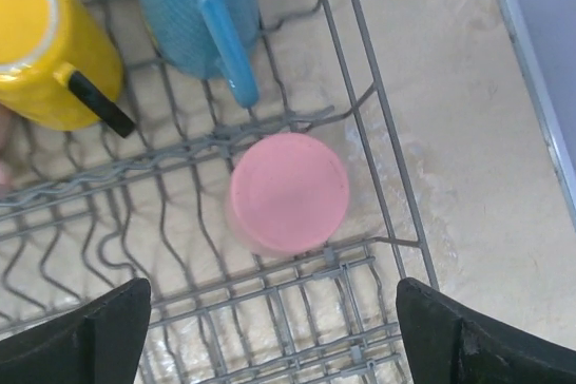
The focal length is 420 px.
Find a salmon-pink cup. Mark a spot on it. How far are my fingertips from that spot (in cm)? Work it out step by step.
Where the fingertips would meet: at (272, 287), depth: about 15.0 cm
Salmon-pink cup: at (288, 189), depth: about 20.7 cm
Ahead = object depth - fingertip depth = 20.7 - 15.0 = 5.7 cm
Right of the fingertips: about 0.7 cm
Down from the fingertips: about -4.3 cm
Distance = sqrt(ahead^2 + right^2 + down^2) = sqrt(5.7^2 + 0.7^2 + (-4.3)^2) = 7.2 cm
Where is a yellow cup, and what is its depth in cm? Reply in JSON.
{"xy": [26, 42], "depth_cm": 23.6}
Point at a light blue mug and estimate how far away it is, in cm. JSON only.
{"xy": [204, 25], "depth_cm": 25.1}
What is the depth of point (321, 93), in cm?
33.8
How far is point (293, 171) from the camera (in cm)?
20.6
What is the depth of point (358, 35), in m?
0.338
